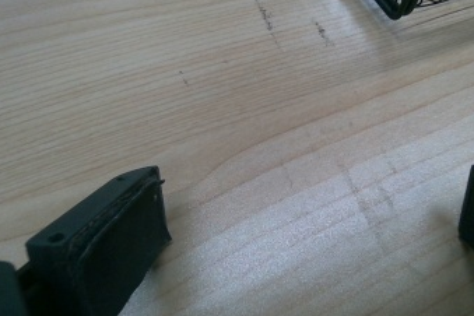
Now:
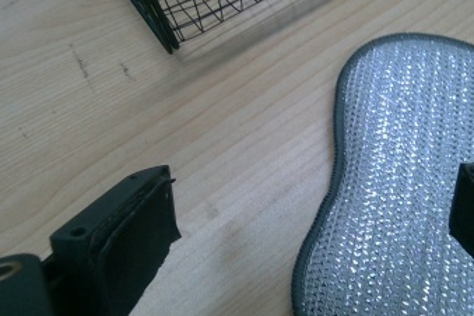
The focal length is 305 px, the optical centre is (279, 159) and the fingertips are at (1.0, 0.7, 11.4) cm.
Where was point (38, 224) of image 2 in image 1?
[192, 203]
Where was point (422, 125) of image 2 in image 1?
out of view
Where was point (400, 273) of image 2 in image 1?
out of view
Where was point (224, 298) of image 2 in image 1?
out of view
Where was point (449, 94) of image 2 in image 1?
out of view
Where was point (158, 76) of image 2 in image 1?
[365, 46]
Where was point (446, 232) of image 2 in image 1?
out of view
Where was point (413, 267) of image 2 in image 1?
out of view
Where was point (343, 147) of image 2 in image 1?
out of view
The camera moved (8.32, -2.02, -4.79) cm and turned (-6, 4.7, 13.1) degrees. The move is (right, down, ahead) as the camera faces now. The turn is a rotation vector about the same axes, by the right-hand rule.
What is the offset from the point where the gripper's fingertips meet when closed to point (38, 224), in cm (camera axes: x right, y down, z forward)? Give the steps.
Same point in image 1: (192, 203)
Lens distortion: small
With the camera's turn undone = (192, 203) rotated by (6, -4.7, -13.1) degrees = (175, 193)
Shift in x = 175 − 38 = 137 px
Pixels from centre = 175 − 279 = -104 px
Depth = (focal length × move right − pixels from centre × move ahead) / shift = (305 × 8.32 − (-104) × (-4.79)) / 137 = (2537.6 − 498.16) / 137 = 2039.44 / 137 = 14.9 cm
Right of the camera ≈ -12.0 cm
Down from the camera ≈ 3.2 cm
From the fingertips = (right, down, depth) − fingertips = (-12.0, 3.2, 14.9) − (1.0, 0.7, 11.4) = (-13.0, 2.5, 3.5) cm
Between the fingers? no
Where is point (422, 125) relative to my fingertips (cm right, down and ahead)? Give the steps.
Same point in image 1: out of view, so can't triangulate
Estimated depth ≈ 14.2 cm
Right of the camera = (x − centre x) × depth / focal length = (422 − 279) × 14.2 / 305 = 6.7 cm
Down from the camera = (y − centre y) × depth / focal length = (125 − 159) × 14.2 / 305 = -1.6 cm
From the fingertips = (right, down, depth) − fingertips = (6.7, -1.6, 14.2) − (1.0, 0.7, 11.4) = (5.7, -2.3, 2.8) cm
Between the fingers? no
